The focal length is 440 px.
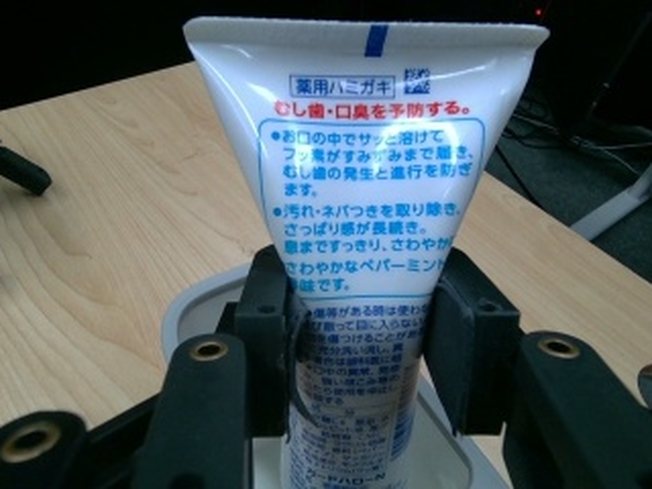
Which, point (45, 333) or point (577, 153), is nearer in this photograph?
point (45, 333)

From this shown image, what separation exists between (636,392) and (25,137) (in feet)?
1.716

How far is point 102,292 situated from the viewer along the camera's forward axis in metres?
0.296

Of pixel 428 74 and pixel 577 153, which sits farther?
pixel 577 153

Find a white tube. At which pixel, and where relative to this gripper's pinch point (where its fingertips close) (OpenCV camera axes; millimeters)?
(367,184), offset (0, -17, -34)

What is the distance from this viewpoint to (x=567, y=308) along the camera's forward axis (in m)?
0.332

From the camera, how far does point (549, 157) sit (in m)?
1.504

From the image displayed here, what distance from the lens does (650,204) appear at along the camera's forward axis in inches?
55.40

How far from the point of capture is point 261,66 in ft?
0.243

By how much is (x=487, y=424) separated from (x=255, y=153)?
0.206ft

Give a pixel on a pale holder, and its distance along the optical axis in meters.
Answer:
(196, 310), 0.175 meters

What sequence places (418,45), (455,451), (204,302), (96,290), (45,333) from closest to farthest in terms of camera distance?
(418,45) → (455,451) → (204,302) → (45,333) → (96,290)

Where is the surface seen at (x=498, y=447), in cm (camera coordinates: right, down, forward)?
(10.0, 11.8, 25.8)

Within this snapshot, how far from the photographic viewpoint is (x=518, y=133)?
158.3 centimetres

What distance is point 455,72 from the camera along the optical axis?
7.5 cm

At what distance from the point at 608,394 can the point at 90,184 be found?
0.387 meters

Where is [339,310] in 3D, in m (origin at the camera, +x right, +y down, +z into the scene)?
(0.002, 0.013, 0.085)

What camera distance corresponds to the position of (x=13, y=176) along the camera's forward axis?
331mm

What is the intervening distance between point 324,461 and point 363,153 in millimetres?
67
